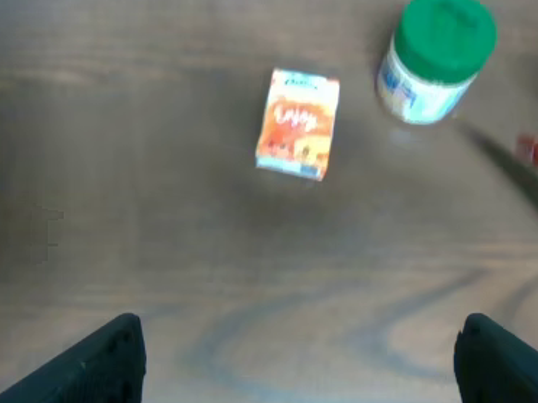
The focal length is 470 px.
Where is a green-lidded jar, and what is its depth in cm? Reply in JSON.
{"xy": [444, 41], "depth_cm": 31.2}
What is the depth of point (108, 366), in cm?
7.9
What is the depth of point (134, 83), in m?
0.379
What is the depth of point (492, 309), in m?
0.329
